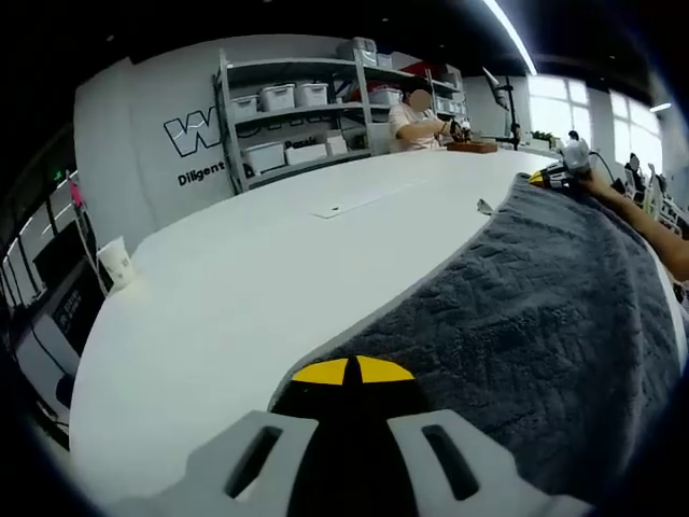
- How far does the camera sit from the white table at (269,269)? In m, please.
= 0.233
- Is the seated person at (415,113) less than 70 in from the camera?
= Yes.
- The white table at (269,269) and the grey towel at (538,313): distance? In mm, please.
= 250
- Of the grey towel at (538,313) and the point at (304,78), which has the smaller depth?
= grey towel at (538,313)
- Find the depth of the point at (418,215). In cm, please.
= 30.2
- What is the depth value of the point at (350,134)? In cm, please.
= 278.2
